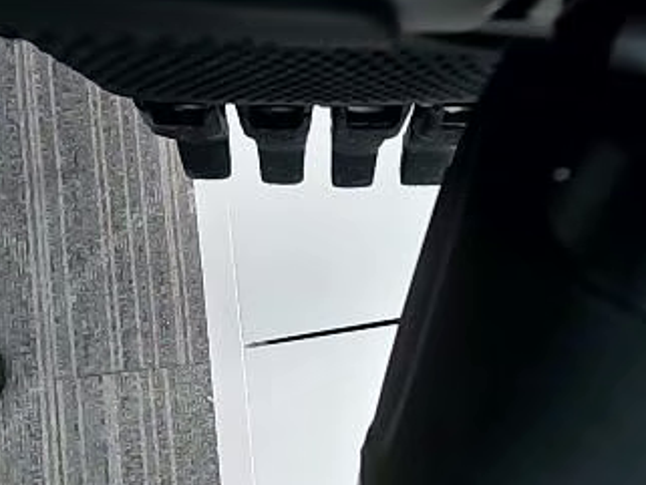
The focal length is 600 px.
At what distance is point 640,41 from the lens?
0.150ft

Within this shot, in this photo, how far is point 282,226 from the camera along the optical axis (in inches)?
19.27

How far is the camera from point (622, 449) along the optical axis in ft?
0.143

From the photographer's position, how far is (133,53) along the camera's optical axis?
0.220ft

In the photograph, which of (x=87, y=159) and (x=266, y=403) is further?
(x=87, y=159)

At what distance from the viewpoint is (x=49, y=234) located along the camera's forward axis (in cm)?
59.4

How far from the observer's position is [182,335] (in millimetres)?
631

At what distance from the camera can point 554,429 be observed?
0.146 feet

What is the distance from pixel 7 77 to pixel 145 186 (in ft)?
0.555

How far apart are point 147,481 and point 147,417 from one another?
63 mm

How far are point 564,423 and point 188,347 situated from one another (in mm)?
616

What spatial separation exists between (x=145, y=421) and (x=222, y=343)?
0.363 feet

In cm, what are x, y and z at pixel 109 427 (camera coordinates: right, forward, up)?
(-21.0, 57.7, -18.2)

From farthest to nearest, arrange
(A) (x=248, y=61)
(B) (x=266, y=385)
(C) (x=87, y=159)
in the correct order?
1. (C) (x=87, y=159)
2. (B) (x=266, y=385)
3. (A) (x=248, y=61)

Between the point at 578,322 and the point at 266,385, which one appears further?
the point at 266,385

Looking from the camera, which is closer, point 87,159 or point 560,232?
point 560,232

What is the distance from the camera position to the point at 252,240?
1.768 feet

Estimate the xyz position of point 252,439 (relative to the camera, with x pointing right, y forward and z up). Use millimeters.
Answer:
(-64, 543, -182)

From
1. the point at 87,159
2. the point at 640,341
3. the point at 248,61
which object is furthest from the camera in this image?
the point at 87,159

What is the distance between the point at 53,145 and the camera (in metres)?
0.614

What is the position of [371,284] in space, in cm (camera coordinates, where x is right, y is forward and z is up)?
(3.2, 38.2, -2.7)

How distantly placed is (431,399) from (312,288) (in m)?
0.397
